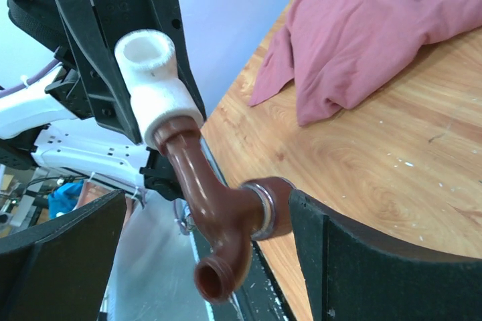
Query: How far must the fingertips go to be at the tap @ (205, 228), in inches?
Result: roughly 0.7 inches
